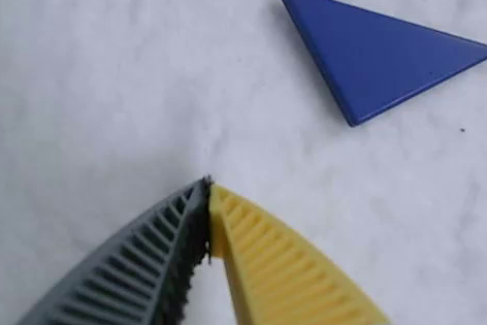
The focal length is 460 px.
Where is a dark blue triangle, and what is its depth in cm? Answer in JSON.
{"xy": [381, 56], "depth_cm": 13.0}
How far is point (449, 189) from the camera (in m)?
0.132
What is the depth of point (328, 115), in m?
0.138
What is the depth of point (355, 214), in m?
0.133
